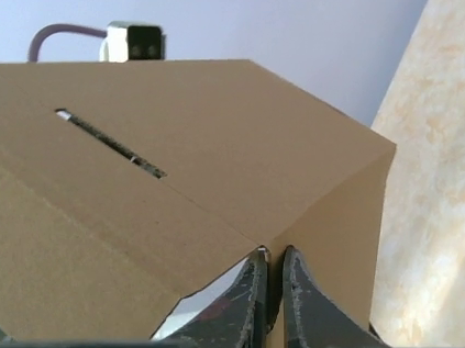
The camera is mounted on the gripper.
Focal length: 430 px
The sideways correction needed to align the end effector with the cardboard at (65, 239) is 5.8 centimetres to the left.
